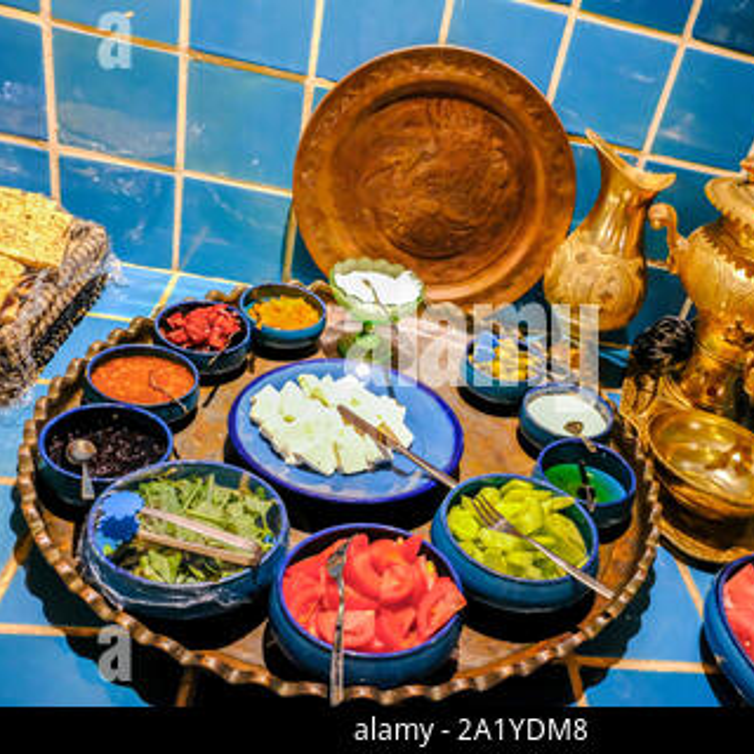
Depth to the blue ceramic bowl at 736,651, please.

It's roughly 864 mm from the lens.

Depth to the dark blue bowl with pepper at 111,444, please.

It's roughly 936 mm from the lens.

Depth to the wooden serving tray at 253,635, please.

It's roughly 833 mm from the lens.

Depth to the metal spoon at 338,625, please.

It's roughly 769 mm from the lens.

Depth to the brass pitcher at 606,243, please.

It's roughly 1239 mm from the lens.

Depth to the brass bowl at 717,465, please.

It's roughly 1131 mm from the lens.

